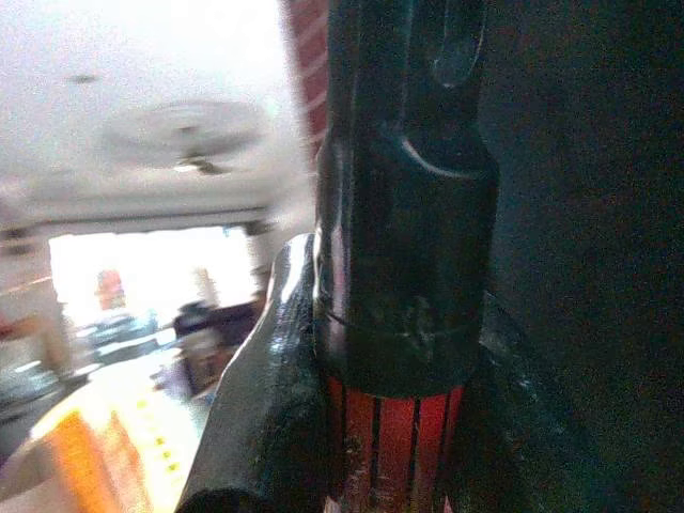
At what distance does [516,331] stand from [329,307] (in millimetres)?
30

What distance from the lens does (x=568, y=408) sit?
0.058 meters

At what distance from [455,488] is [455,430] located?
0.033 ft

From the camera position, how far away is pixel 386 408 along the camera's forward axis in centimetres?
6.1

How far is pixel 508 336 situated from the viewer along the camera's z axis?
6.6 centimetres

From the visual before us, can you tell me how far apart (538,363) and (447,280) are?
21 millimetres

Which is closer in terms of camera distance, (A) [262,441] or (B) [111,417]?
(A) [262,441]

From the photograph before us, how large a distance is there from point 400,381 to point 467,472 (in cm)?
1.8

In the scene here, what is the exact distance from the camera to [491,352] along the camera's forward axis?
0.211ft

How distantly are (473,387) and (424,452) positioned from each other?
0.041 ft

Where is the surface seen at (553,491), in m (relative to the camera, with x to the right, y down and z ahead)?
(0.026, 0.029, 0.053)

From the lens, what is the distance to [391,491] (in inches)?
2.64

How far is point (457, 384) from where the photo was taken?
2.41 inches

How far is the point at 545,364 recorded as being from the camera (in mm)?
63

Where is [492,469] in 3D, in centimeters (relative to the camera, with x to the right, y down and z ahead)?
(2.0, 2.9, 5.7)

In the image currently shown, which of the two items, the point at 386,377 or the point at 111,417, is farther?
the point at 111,417

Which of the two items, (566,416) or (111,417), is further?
(111,417)

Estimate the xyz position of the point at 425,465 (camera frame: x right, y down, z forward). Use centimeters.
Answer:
(1.2, 3.2, 6.5)

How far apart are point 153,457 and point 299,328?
3.191 feet

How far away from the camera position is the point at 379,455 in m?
0.064

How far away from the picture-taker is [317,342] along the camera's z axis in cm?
6.3
